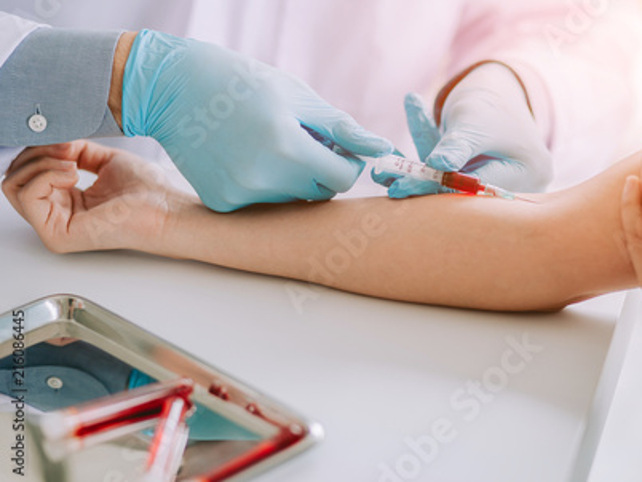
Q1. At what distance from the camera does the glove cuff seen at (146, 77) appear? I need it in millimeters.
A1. 699 mm

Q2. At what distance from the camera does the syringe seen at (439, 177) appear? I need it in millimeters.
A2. 702 mm

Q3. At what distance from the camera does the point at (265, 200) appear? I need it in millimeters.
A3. 712 mm

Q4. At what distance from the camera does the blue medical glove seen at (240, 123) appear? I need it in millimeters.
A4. 682 mm

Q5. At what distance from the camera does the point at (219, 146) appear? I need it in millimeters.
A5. 686 mm

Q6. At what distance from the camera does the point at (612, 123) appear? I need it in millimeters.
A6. 918 mm

